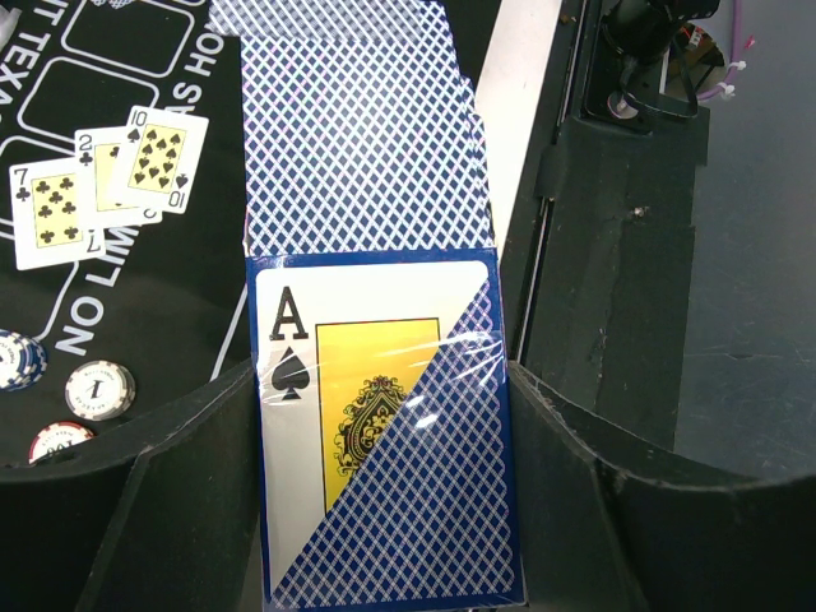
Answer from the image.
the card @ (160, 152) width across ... 0.062 metres
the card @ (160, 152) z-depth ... 0.403 metres
